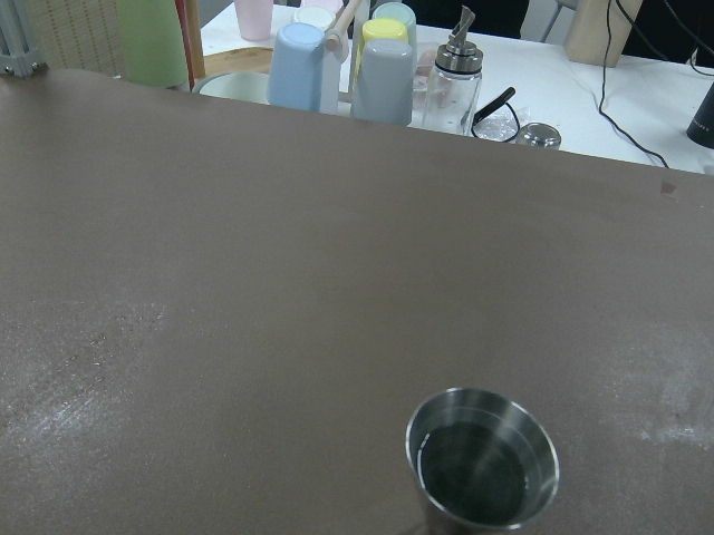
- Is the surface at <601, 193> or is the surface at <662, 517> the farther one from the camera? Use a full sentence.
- In this photo, of the surface at <601, 193> and the surface at <662, 517>, the more distant one is the surface at <601, 193>.
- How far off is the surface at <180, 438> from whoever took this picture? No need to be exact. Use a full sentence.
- In camera coordinates, the surface at <180, 438> has a depth of 28 cm.
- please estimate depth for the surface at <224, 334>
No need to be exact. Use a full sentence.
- The surface at <224, 334> lies at roughly 33 cm from the camera.
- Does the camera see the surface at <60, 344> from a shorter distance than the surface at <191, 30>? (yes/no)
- Yes
